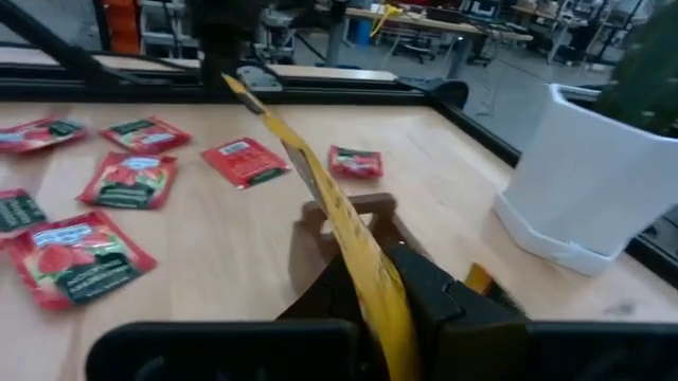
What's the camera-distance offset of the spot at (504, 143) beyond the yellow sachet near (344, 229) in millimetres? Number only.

424

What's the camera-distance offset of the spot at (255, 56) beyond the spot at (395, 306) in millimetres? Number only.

448

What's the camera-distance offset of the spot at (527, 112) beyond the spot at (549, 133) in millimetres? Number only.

3305

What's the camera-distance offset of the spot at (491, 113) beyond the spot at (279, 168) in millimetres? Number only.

2991

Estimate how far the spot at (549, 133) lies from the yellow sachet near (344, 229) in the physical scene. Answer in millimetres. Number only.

292

